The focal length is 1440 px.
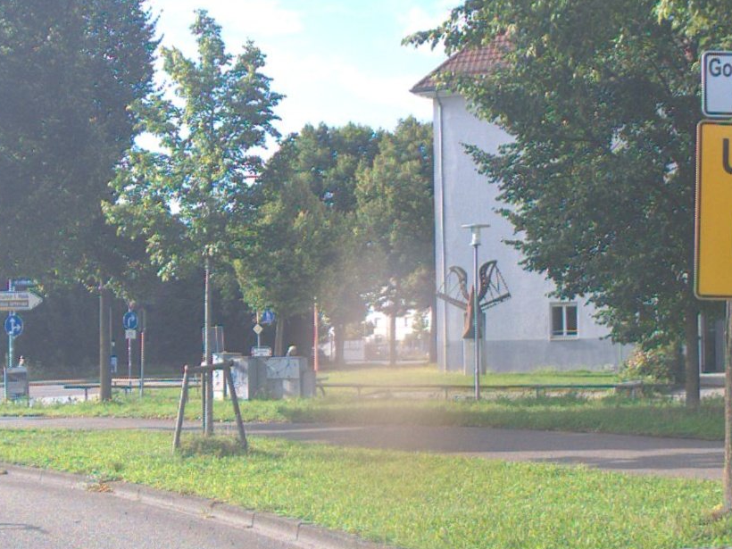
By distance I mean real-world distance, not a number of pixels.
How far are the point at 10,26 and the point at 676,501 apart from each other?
781 inches

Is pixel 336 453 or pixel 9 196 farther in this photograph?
pixel 9 196

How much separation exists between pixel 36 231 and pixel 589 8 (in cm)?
1421

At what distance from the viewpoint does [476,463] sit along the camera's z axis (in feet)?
57.0

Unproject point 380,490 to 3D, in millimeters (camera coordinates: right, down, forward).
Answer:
(146, 2068, 14507)

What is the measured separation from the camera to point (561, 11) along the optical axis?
11.5m

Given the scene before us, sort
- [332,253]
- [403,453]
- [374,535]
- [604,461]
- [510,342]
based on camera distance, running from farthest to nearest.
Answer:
1. [332,253]
2. [510,342]
3. [403,453]
4. [604,461]
5. [374,535]

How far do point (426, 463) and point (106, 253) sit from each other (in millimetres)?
22674

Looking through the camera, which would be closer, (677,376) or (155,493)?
(155,493)

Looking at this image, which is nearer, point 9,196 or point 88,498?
point 88,498

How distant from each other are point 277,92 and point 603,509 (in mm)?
9137

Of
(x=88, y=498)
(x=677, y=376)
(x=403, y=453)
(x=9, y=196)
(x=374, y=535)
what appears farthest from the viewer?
(x=677, y=376)

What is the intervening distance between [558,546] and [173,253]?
10407 millimetres

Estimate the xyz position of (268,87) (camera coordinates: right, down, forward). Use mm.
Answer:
(-1345, -2442, 19751)

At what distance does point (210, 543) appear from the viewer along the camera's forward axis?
37.6 feet

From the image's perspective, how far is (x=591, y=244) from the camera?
82.8ft

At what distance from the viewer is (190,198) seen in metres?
19.3

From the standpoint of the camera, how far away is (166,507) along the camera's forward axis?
14.2 m

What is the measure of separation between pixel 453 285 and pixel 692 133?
53.6 metres

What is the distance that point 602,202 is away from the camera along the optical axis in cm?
2320

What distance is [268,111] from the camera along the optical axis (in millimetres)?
19391

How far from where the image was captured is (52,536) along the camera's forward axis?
38.8 ft

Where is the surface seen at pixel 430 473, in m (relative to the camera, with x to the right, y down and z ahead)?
(0.73, 2.17, 16.52)
